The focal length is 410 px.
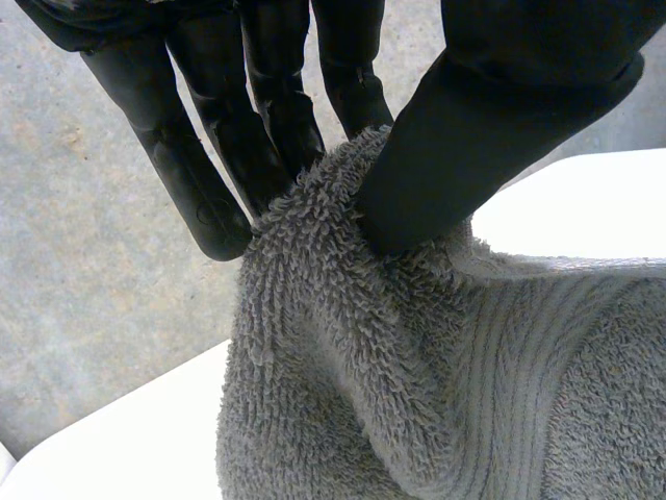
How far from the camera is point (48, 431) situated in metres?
0.674

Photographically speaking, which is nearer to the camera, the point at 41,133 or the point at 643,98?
the point at 41,133

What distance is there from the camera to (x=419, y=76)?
796 mm

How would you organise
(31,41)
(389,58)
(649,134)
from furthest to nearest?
(649,134) > (389,58) > (31,41)

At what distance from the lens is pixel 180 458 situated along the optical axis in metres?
0.469

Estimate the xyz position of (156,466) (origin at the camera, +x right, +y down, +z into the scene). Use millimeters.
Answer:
(-207, 249, 474)

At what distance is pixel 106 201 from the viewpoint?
25.69 inches

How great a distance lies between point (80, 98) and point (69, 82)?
25 mm

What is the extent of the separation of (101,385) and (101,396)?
0.019 m

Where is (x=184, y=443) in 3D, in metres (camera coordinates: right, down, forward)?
(-0.183, 0.233, 0.498)

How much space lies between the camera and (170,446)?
50.3 cm

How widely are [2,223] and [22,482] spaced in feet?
1.230

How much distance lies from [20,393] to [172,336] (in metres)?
0.243

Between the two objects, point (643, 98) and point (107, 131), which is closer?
point (107, 131)

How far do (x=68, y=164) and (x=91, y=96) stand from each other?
0.362 feet

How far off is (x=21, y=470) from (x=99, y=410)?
12.0cm

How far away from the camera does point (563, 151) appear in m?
0.933

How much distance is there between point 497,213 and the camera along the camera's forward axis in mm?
778

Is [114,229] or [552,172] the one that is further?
[552,172]

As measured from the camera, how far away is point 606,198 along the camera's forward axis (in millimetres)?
635

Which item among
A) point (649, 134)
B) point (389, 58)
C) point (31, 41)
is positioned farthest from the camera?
point (649, 134)

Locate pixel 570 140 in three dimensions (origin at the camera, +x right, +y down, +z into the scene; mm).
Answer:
(546, -261, 934)

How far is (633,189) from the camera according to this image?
2.053 feet
